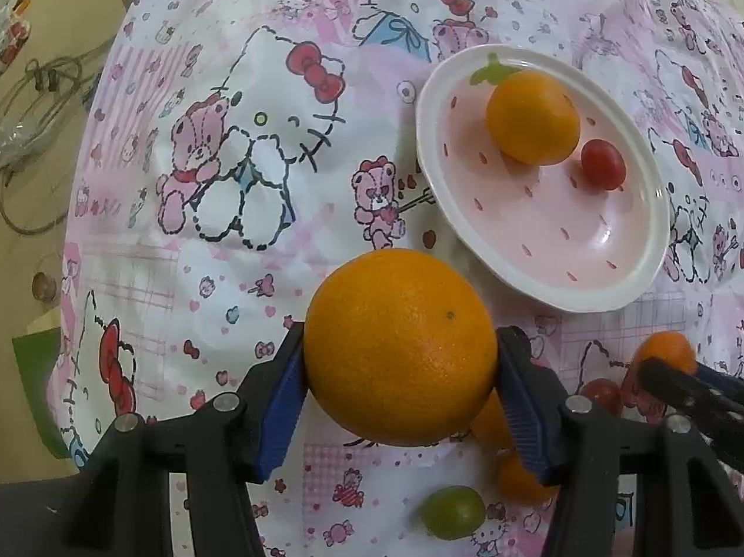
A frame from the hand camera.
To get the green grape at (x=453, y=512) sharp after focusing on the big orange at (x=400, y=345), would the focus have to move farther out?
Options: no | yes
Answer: yes
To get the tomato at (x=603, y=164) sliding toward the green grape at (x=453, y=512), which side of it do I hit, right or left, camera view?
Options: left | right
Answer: right
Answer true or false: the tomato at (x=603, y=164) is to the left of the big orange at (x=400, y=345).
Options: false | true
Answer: false
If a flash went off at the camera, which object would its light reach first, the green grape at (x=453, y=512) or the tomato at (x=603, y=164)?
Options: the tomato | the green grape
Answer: the green grape
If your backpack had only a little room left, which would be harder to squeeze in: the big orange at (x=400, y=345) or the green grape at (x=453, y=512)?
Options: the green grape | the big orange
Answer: the big orange
